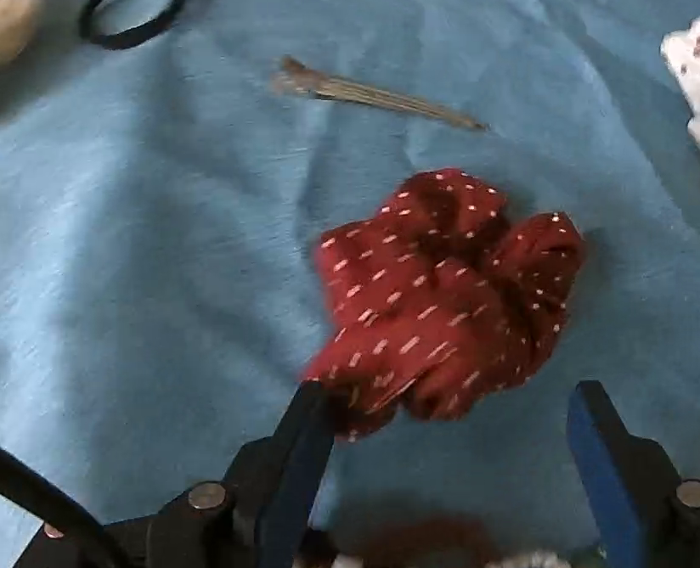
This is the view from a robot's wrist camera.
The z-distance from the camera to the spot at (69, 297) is 14.7 cm.
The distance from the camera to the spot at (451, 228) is 14.4 cm.
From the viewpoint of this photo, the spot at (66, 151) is 17.0 cm away.
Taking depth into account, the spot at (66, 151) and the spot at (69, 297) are 6.0 cm apart.
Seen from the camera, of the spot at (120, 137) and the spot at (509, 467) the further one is the spot at (120, 137).
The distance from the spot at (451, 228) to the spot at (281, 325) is 5.8 cm.
